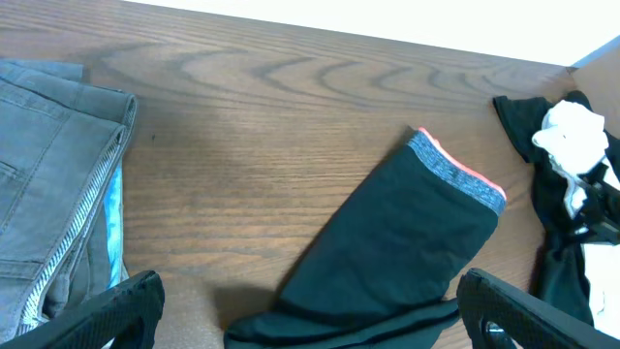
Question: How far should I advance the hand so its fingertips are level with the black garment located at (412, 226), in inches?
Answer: About 11.5 in

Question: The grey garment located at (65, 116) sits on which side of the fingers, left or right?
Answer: Left

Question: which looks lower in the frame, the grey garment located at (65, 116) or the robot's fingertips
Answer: The robot's fingertips

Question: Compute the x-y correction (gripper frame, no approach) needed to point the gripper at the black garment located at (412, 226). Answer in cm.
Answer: 13.9 cm right, then 18.5 cm down

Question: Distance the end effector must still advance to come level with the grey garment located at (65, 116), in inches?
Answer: About 6.9 in

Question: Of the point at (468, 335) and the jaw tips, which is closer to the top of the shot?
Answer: The jaw tips

